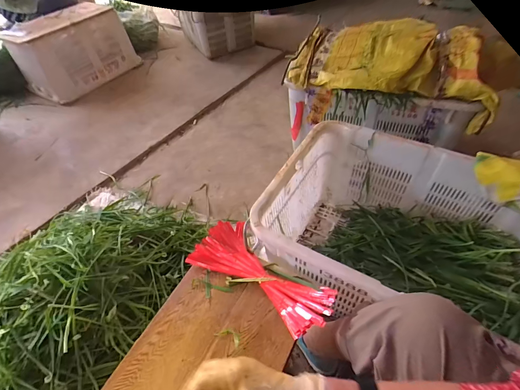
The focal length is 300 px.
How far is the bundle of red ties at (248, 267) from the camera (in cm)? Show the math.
Edge pixels: (203, 237), (324, 324)
Real span ~ 35.0 cm
Apparent span = sqrt((324 - 203)**2 + (324 - 237)**2) = 149 px
Distance = focal length * real span / apparent span = 300 * 35.0 / 149 = 70.5 cm
